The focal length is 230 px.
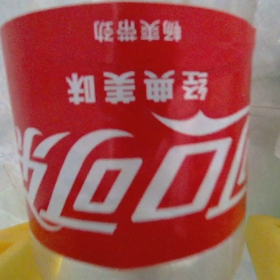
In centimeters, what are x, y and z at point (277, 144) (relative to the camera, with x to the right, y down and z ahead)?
(5.3, 0.2, 8.5)

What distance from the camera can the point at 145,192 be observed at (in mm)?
40

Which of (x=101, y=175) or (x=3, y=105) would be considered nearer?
(x=101, y=175)

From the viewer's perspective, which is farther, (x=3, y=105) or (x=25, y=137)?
(x=3, y=105)

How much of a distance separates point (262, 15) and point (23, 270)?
0.127 metres

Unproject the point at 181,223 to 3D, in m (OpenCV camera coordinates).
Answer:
(0.008, 0.016, 0.042)

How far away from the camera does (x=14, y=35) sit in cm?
4.1

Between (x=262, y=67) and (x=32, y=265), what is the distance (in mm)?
115

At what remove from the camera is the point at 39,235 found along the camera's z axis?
53 millimetres

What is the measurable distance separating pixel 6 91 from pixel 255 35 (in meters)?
0.104

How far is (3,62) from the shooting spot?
0.090 m

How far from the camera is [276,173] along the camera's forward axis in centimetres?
10.9

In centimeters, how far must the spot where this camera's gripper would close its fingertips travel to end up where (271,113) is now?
7.4

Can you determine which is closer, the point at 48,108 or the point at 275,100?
the point at 48,108

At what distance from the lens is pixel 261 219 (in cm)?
8.1

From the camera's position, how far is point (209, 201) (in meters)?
0.043

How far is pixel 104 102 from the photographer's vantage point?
0.036 m

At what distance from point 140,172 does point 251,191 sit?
3.65 inches

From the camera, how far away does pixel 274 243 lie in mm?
71

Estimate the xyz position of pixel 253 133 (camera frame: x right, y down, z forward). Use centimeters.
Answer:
(5.3, -0.3, 10.4)

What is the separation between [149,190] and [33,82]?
0.027 meters

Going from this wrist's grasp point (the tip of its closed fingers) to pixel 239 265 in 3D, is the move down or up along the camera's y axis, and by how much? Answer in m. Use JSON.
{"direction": "down", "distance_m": 0.032}

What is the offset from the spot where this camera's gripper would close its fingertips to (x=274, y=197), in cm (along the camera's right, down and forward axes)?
(6.2, -0.6, 2.0)

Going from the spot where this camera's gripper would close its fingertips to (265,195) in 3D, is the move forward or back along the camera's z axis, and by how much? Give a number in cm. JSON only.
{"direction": "forward", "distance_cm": 1.9}

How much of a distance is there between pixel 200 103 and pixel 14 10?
0.280 feet
